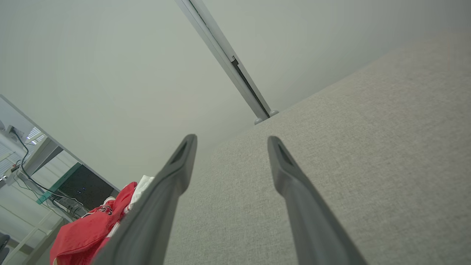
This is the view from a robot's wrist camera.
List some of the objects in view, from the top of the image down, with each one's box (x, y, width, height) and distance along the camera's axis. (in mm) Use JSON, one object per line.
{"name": "black panel", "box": [59, 165, 55, 45], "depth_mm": 1761}
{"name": "red cloth", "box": [50, 182, 87, 83], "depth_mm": 375}

